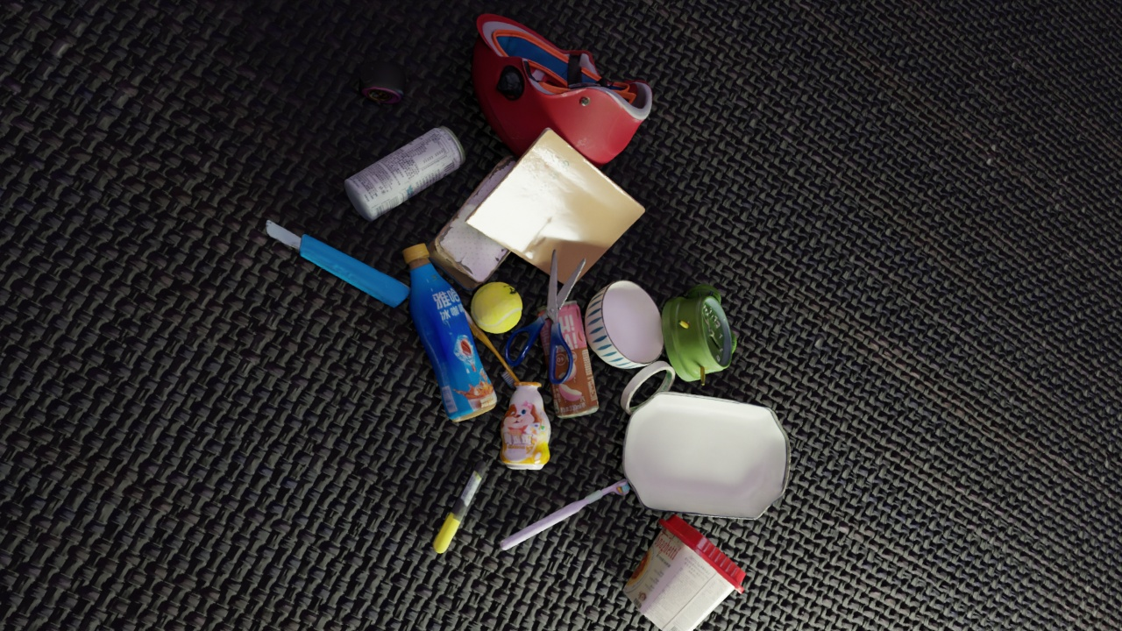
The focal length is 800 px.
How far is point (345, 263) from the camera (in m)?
0.963
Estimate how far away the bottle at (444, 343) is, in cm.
98.5
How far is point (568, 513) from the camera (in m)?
1.032
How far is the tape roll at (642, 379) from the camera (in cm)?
107.5
